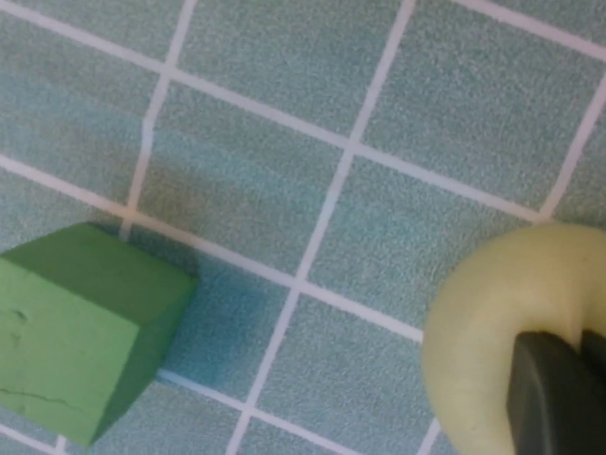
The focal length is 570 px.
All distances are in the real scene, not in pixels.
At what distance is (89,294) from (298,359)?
0.057 meters

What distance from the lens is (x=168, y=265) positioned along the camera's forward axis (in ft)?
0.502

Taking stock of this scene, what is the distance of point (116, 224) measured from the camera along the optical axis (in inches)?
6.12

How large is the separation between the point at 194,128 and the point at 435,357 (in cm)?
8.0

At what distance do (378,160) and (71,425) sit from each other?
0.093m

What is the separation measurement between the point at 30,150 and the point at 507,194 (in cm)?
12.3

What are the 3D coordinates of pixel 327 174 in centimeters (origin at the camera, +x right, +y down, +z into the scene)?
(0.6, -1.3, 14.1)

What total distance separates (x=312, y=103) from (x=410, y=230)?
0.129 feet

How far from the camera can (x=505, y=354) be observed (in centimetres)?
10.8

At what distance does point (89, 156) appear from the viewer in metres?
0.153

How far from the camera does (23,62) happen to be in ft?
0.493

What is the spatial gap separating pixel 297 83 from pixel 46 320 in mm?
78

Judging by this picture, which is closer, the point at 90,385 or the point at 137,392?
the point at 90,385

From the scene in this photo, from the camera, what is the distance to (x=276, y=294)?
0.151m

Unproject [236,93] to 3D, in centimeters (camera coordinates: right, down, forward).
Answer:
(-1.6, -3.3, 14.2)

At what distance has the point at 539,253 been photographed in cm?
11.2

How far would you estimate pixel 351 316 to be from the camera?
149mm

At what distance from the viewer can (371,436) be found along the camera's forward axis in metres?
0.155

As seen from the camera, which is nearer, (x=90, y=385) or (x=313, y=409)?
(x=90, y=385)

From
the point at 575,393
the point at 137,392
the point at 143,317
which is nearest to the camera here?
the point at 575,393

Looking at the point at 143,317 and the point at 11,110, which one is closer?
the point at 143,317

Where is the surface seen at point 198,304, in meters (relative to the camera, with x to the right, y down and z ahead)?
(-0.028, 0.021, 0.156)

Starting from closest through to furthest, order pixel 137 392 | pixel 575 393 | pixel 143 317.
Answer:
pixel 575 393 < pixel 143 317 < pixel 137 392
